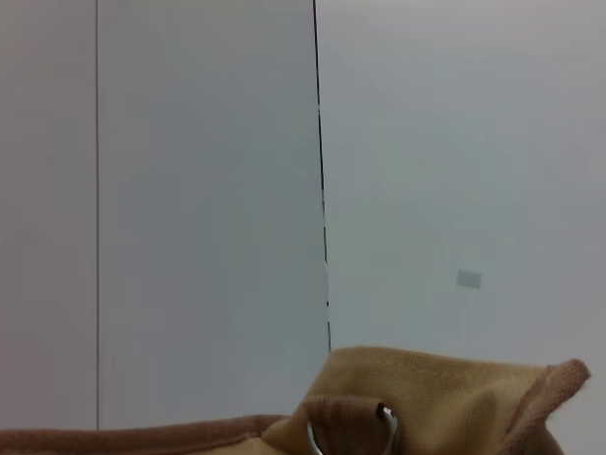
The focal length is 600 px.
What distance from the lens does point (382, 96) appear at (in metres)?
0.829

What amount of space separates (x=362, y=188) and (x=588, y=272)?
0.297 m

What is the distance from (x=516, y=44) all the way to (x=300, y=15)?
0.958ft

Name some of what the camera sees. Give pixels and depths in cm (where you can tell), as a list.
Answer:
- grey panelled wall (189, 190): 62.1 cm
- metal ring (351, 441)

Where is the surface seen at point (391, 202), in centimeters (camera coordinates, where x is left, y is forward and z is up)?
(-11.9, 81.0, 3.3)

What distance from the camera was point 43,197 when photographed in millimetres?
483

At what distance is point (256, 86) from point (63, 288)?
36.4 cm

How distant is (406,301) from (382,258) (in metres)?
0.065

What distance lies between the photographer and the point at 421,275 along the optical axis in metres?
0.786

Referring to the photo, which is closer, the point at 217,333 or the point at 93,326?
the point at 93,326

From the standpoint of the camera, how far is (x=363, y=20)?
84.9 centimetres

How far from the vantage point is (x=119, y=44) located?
1.856 ft

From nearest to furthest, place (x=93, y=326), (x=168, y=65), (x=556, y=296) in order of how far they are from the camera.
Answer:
(x=93, y=326) → (x=168, y=65) → (x=556, y=296)

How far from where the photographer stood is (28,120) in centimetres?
48.0

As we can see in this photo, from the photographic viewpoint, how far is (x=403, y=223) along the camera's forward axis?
80.1 centimetres

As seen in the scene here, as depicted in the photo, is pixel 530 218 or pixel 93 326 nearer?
pixel 93 326

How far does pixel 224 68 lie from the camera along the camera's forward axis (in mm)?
693

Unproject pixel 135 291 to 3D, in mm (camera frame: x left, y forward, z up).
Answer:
(152, 548, -59)
